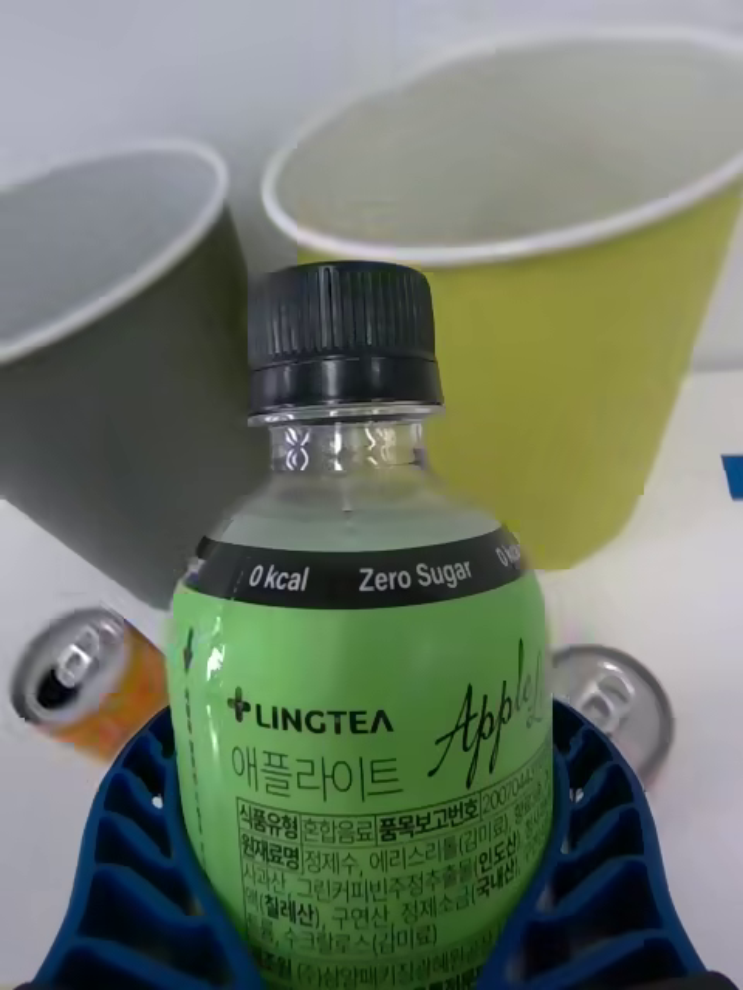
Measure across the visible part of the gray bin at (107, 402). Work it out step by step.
Real span ≈ 26.7 cm
Opposite edges: (133, 150), (133, 593)
Span in pixels = 593 − 150 = 443 px
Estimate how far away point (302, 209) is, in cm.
29.0
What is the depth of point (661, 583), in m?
0.349
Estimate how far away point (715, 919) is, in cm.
25.1
